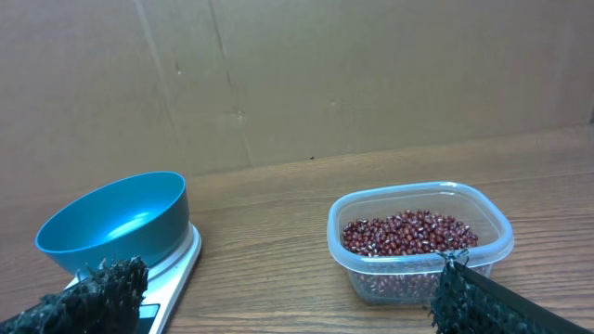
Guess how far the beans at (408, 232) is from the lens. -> 31.0 cm
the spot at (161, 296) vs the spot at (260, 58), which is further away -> the spot at (260, 58)
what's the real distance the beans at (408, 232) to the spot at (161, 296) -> 27.3 cm
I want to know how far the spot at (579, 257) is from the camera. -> 29.9 cm
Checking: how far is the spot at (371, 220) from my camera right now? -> 34.6 cm
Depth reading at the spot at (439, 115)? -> 57.7 cm
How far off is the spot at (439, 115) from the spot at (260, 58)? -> 35.8 cm
